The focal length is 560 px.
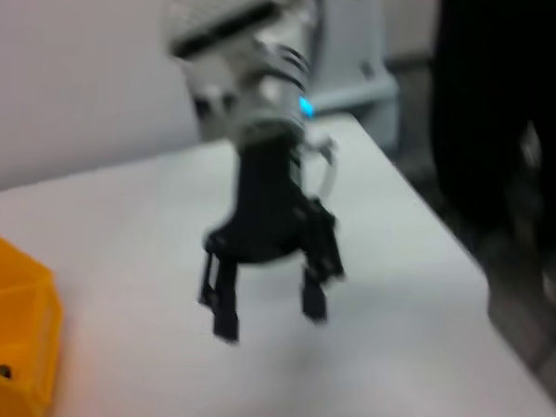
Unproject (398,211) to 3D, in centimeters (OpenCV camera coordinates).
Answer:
(12.6, 0.3, 59.8)

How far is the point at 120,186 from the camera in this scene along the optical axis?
0.737 m

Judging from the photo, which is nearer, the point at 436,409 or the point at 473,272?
the point at 436,409

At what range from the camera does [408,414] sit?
392mm

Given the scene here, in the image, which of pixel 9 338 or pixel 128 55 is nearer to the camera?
pixel 9 338

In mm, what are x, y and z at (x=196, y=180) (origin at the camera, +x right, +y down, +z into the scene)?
(-104, -36, 720)

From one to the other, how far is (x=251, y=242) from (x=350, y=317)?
16.0 cm

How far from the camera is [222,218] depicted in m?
0.636

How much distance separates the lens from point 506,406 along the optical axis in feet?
1.267

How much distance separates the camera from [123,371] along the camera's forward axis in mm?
466

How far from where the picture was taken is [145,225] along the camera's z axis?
648 millimetres

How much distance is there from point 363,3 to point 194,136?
1384mm

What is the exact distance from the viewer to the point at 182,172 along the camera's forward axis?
0.743m

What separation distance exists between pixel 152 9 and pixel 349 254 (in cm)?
41.8

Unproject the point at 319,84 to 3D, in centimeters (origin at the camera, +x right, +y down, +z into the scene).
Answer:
(15.4, -46.4, 212.2)

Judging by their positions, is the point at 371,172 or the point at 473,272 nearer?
the point at 473,272

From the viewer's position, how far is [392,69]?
2781 millimetres

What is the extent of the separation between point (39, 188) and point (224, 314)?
50.9 centimetres

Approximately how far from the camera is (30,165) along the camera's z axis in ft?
2.611

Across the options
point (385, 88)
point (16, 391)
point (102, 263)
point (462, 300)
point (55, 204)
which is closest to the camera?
point (16, 391)

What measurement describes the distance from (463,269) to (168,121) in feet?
1.556

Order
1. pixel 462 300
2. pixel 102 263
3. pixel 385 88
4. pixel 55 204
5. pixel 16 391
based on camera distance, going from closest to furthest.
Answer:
pixel 16 391 → pixel 462 300 → pixel 102 263 → pixel 55 204 → pixel 385 88

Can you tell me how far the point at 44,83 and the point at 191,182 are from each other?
0.781ft
